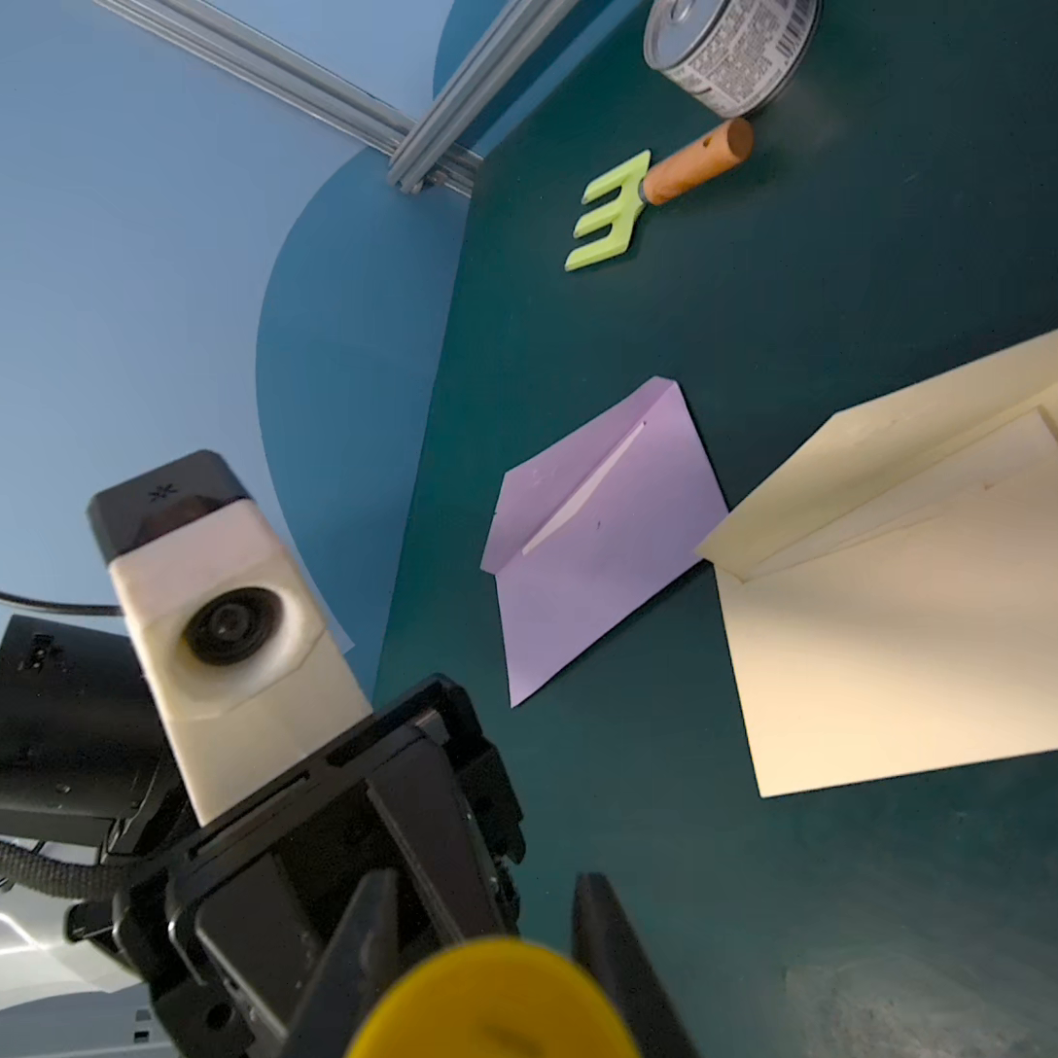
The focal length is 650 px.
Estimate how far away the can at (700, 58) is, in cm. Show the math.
True size ≈ 8.4 cm
Endpoints: (646, 58), (799, 58)
Size in the image = 799 - 646 = 153 px
Depth = focal length · true size / size in the image = 650 · 8.4 / 153 = 35.7 cm
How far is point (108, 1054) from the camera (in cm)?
36.1
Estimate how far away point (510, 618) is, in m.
0.510
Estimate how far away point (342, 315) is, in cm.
73.2
